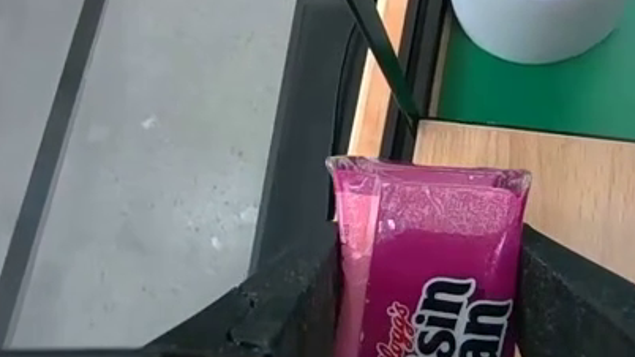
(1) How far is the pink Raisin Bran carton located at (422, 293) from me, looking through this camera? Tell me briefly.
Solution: 9.2 cm from the camera.
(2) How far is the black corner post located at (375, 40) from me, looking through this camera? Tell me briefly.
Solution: 15.5 cm from the camera.
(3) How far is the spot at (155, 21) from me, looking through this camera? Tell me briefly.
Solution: 141.1 cm from the camera.
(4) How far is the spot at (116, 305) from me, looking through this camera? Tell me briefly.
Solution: 128.3 cm from the camera.
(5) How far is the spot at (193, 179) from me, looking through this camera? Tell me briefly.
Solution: 128.0 cm from the camera.
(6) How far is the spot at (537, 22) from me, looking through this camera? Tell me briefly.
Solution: 22.3 cm from the camera.
